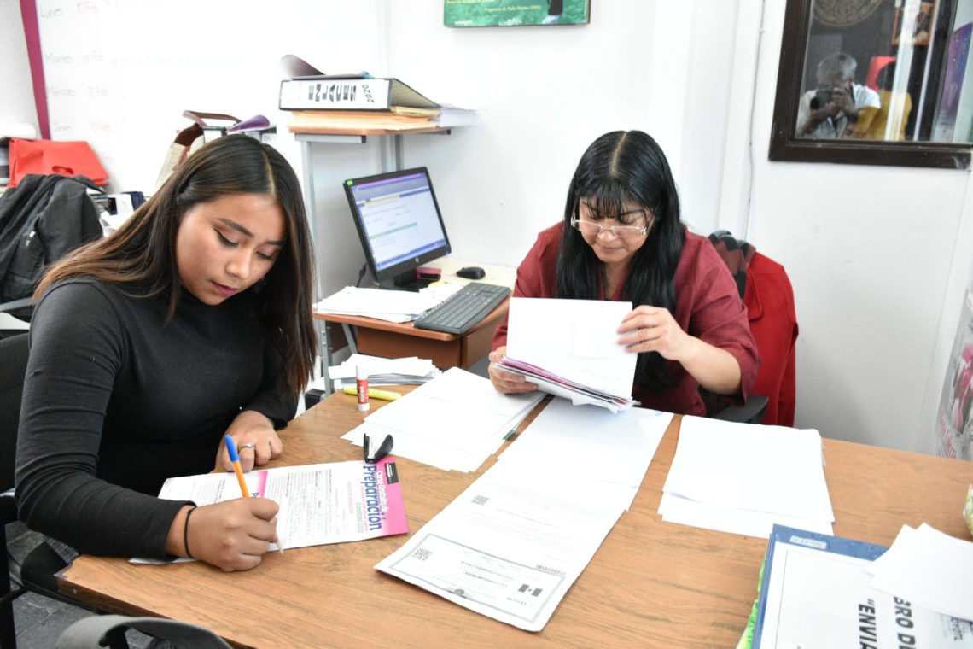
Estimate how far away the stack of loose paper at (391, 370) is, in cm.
150.3
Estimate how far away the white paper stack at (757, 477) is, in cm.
109.0
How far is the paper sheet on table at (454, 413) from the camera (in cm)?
128.2
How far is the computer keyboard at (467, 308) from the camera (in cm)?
212.5
